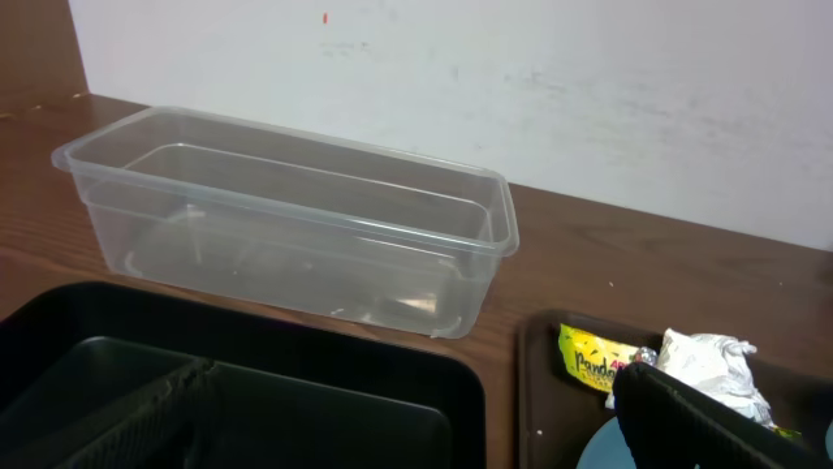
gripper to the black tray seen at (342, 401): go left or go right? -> left
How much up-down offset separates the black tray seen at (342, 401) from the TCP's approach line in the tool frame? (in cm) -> down 14.0
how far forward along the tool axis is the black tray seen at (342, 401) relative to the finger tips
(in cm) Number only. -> 12.3
